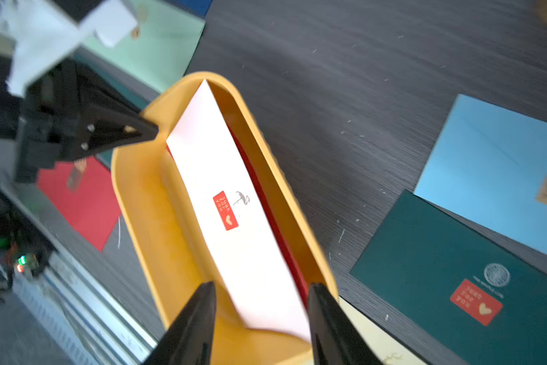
Q1. By how much, and which way, is the light blue envelope located at [513, 170] off to the side of the gripper?
(A) 242 mm to the left
(B) 242 mm to the right
A1. B

Q2. What's the remaining forward stroke to the light blue envelope located at [513, 170]?
(A) 137 mm
(B) 276 mm
(C) 392 mm
(D) 194 mm
A2. A

